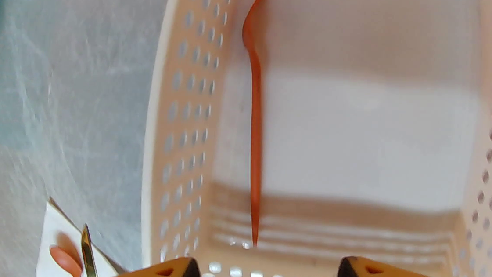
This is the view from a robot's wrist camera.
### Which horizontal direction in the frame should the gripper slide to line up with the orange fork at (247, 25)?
left

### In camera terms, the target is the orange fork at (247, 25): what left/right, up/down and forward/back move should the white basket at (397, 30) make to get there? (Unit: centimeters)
10.3cm to the left, 0.1cm up, 1.1cm forward

